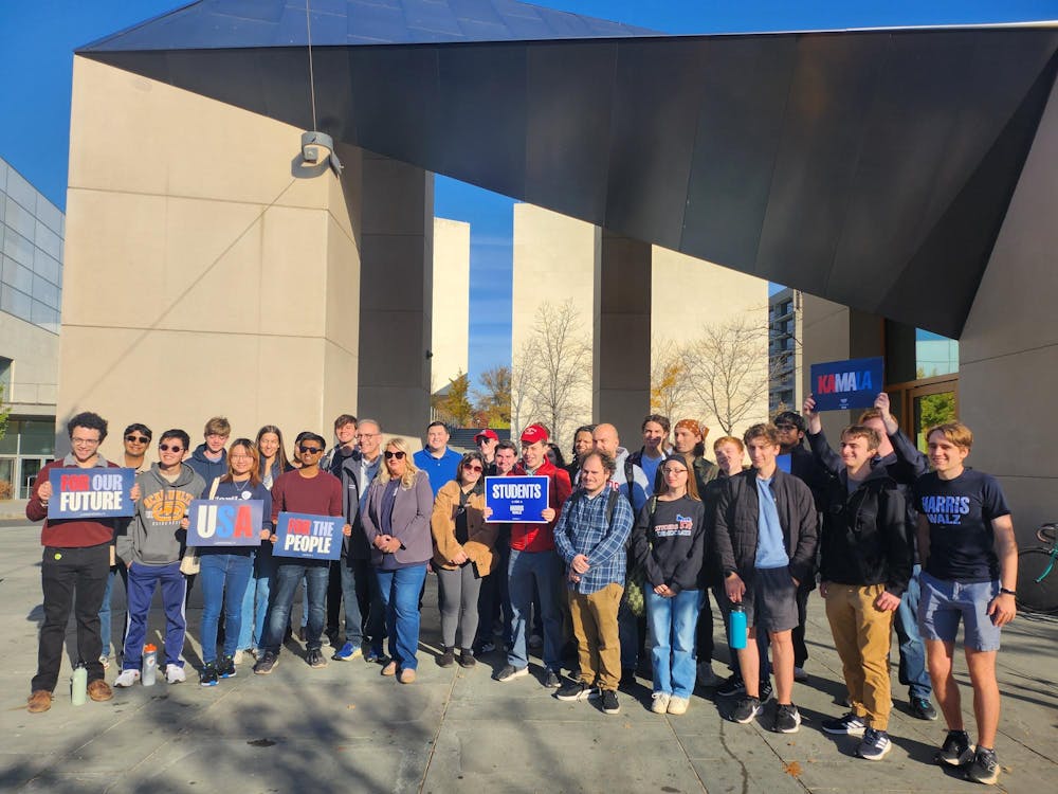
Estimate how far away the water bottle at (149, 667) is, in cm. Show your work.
Edges: (150, 642), (147, 686)
Real size ≈ 33.0 cm
Size in pixels = √((150 - 147)² + (686 - 642)²) = 44 px
Focal length ≈ 740 px
Depth = focal length · real size / size in pixels = 740 · 33.0 / 44 = 555.0 cm
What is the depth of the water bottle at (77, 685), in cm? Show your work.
Edges: (79, 665), (79, 706)
Real size ≈ 28.1 cm
Size in pixels = 706 - 665 = 41 px
Depth = focal length · real size / size in pixels = 740 · 28.1 / 41 = 507.2 cm
